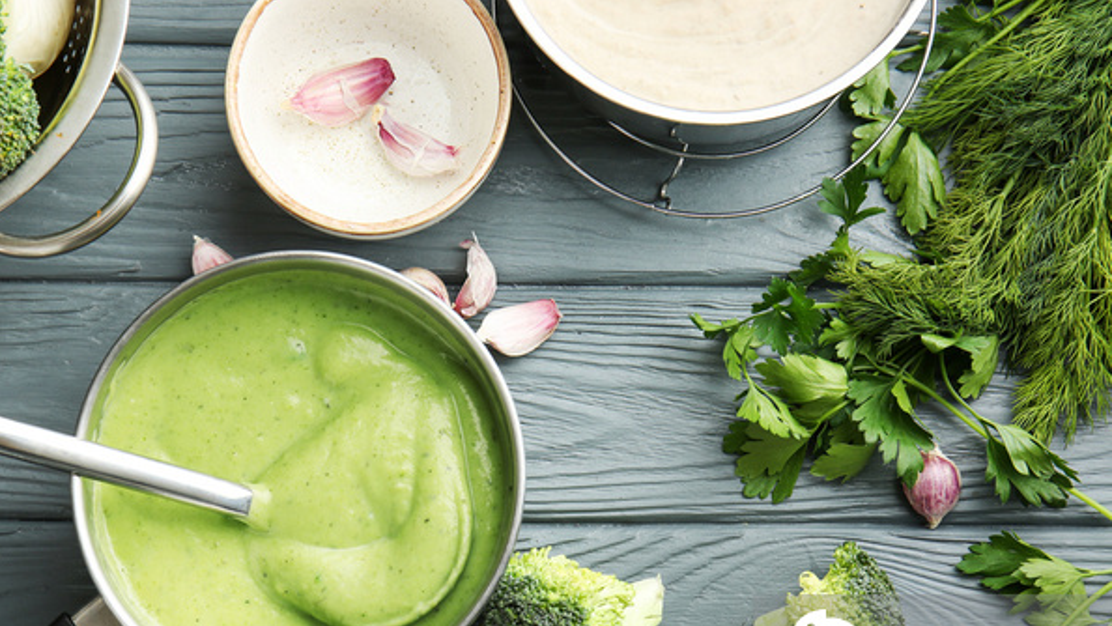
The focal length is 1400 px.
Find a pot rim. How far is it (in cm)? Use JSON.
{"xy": [277, 266], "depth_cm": 50.7}
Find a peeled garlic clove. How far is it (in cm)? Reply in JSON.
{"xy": [342, 92], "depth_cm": 54.2}
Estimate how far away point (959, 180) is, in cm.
55.6
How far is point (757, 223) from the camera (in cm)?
56.4
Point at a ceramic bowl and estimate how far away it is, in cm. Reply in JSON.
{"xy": [417, 96], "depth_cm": 55.5}
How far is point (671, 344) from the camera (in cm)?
56.3
